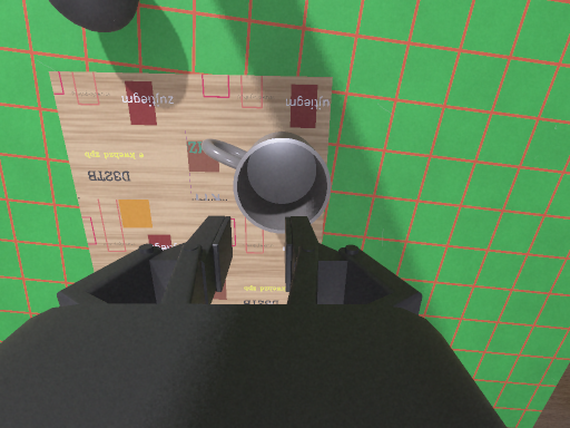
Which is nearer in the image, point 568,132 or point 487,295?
point 568,132

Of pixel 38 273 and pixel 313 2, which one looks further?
pixel 38 273

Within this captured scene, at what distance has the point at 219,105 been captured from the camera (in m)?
0.278

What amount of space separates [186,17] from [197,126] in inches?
3.64

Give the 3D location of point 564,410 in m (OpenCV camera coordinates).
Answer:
(1.653, 1.160, 1.703)

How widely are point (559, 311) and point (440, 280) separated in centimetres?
16.7

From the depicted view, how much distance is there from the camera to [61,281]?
1.120 ft

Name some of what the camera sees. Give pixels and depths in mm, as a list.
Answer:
- mug (275, 178): 298 mm

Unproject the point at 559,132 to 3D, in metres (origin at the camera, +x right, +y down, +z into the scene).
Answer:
(0.278, -0.083, 0.292)

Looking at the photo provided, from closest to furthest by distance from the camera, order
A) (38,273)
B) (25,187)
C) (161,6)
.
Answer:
(161,6), (25,187), (38,273)

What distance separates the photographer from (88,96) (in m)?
0.273

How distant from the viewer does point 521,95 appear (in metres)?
0.280

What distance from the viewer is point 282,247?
1.077 ft

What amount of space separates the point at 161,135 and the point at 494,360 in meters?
0.502

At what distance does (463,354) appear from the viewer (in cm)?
38.7

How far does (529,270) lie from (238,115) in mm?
380

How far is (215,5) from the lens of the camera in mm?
253

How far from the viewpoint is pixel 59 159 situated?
0.295 m
